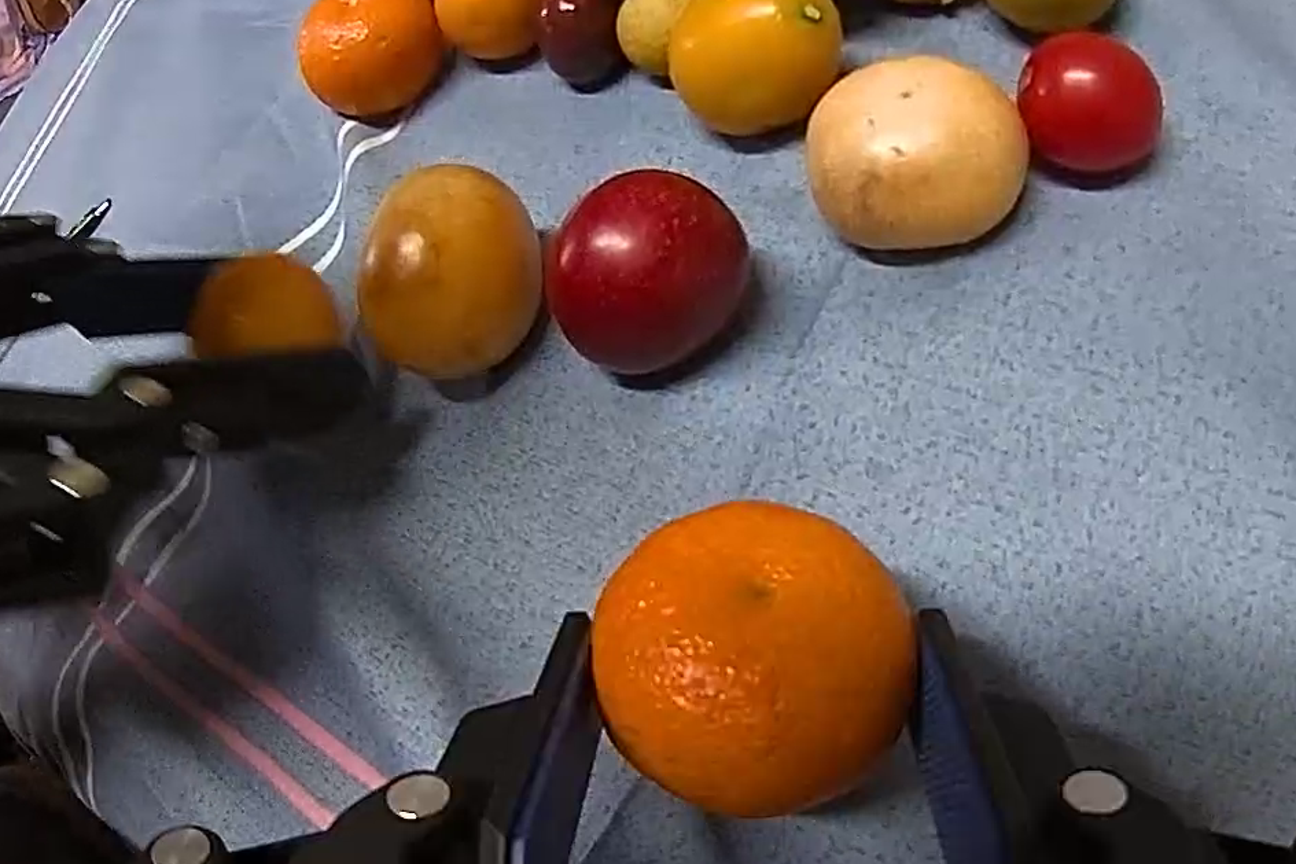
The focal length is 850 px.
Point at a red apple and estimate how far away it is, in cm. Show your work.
Location: (645, 282)
Edge pixels: (572, 344), (719, 197)
Size in pixels = √((719 − 572)² + (344 − 197)²) = 208 px
Physical size ≈ 3.9 cm
Depth = focal length × physical size ÷ size in pixels = 850 × 3.9 ÷ 208 = 15.9 cm
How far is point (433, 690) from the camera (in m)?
0.154
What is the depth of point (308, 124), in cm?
24.0
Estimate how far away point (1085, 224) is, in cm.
16.1
